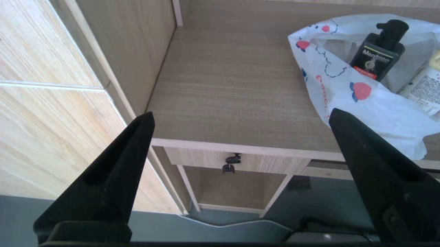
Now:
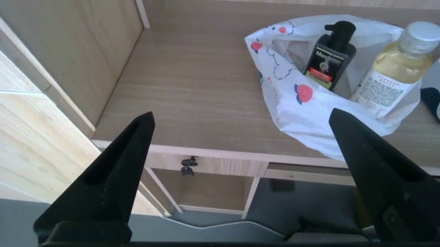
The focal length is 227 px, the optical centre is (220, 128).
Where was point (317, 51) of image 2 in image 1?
[365, 50]
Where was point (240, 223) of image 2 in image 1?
[258, 222]
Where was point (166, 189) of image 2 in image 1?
[191, 188]
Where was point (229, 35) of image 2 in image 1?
[262, 33]
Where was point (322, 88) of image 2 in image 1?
[380, 86]
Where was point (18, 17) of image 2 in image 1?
[93, 13]
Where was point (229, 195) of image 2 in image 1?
[249, 194]
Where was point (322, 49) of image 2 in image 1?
[370, 47]
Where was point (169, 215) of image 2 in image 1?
[187, 213]
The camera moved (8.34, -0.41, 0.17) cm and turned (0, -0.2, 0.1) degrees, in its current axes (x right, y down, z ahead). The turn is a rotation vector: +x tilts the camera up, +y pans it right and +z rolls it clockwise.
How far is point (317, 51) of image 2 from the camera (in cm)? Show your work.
Same point in image 1: (365, 50)
Lens distortion: small
Corrected for the turn = (365, 50) rotated by (0, 0.2, -0.1) degrees = (366, 50)
Disparity in x = 366 − 317 = 49 px
Pixels from centre = 366 − 220 = 146 px
Depth = (focal length × move right − pixels from centre × move ahead) ÷ disparity = (227 × 8.34 − 146 × 0.17) ÷ 49 = (1893.18 − 24.82) ÷ 49 = 1868.36 ÷ 49 = 38.1 cm
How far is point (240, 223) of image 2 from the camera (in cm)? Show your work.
Same point in image 1: (258, 222)
Lens distortion: small
Corrected for the turn = (258, 222) rotated by (0, 0.2, -0.1) degrees = (259, 222)
Disparity in x = 259 − 240 = 19 px
Pixels from centre = 259 − 220 = 39 px
Depth = (focal length × move right − pixels from centre × move ahead) ÷ disparity = (227 × 8.34 − 39 × 0.17) ÷ 19 = (1893.18 − 6.63) ÷ 19 = 1886.55 ÷ 19 = 99.3 cm
